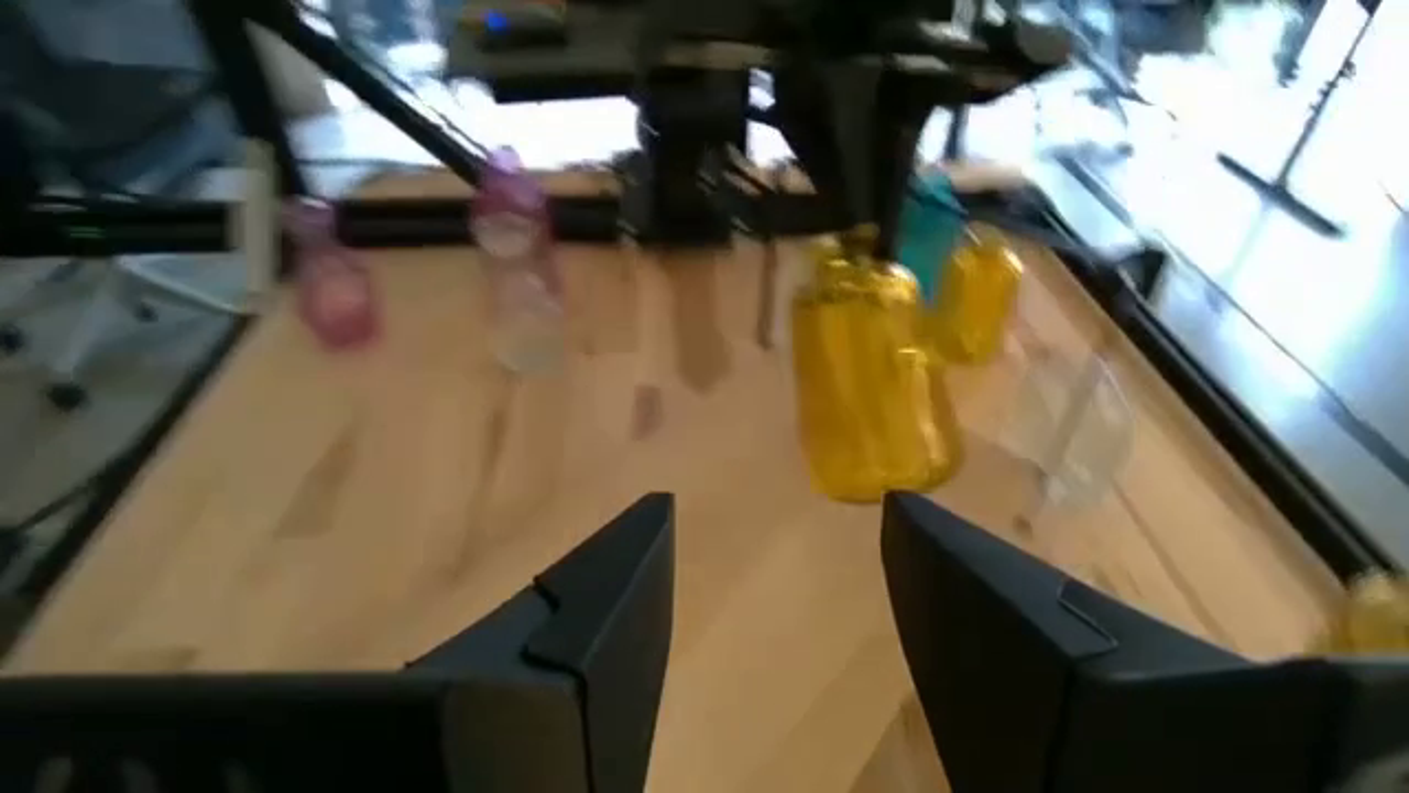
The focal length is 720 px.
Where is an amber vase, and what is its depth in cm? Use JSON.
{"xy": [868, 397], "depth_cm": 28.5}
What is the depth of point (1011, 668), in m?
0.070
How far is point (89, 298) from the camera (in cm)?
201.7
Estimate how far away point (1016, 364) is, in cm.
56.5
